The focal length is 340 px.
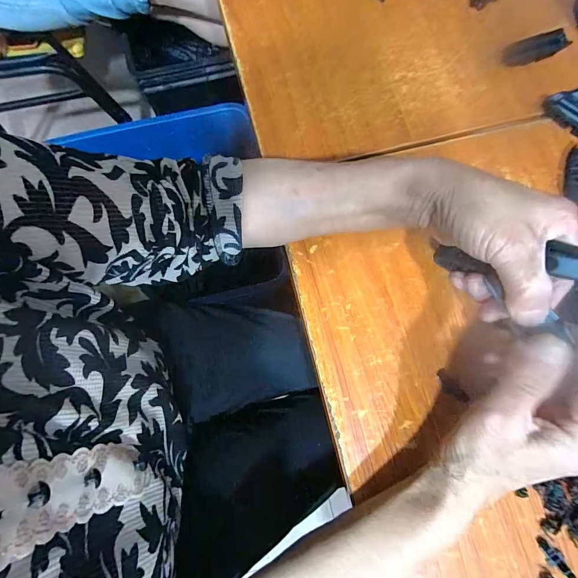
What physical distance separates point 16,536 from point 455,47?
567 millimetres

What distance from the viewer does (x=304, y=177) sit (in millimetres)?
273

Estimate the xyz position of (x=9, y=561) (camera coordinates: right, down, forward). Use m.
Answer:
(-0.127, 0.123, 0.148)

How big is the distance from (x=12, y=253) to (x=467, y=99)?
0.45 meters

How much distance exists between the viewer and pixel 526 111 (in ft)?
1.25

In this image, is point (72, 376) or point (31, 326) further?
point (72, 376)

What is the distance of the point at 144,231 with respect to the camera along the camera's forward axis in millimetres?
257

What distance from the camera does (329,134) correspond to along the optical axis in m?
0.36

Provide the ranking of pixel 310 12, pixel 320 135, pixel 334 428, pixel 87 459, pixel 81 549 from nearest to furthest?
pixel 81 549, pixel 87 459, pixel 334 428, pixel 320 135, pixel 310 12

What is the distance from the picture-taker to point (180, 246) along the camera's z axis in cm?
29.4

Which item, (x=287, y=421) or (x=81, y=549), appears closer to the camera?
(x=81, y=549)

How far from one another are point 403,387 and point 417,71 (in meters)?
0.35

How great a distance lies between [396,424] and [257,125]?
331mm

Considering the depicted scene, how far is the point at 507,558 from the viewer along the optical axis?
28.7 cm

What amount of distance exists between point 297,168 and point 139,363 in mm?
213

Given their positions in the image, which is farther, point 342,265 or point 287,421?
point 287,421

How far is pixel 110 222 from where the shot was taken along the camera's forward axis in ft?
0.75

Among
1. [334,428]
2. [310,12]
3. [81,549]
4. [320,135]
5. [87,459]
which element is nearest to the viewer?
[81,549]

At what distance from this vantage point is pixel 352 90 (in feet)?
1.24

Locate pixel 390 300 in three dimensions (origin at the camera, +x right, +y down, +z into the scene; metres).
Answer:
(0.097, 0.010, 0.327)

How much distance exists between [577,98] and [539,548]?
1.445 feet

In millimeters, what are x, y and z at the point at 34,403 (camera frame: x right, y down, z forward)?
(-145, 65, 188)

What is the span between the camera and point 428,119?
14.54 inches
